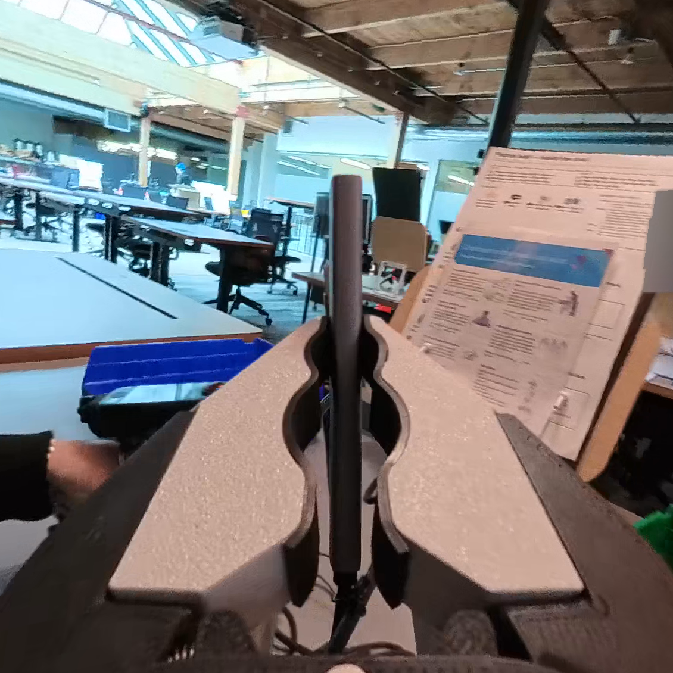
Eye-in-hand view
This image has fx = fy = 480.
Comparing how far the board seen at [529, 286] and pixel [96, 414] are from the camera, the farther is the board seen at [529, 286].
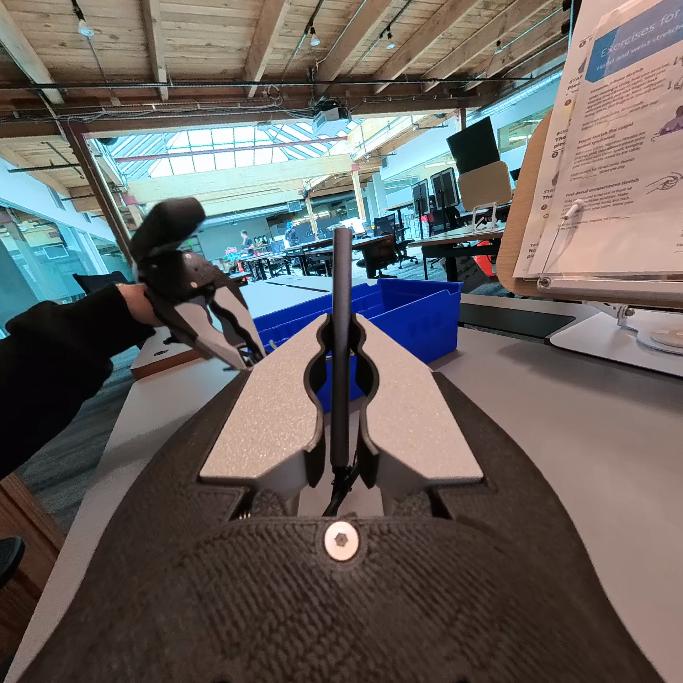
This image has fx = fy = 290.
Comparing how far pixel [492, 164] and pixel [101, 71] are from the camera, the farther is pixel [101, 71].
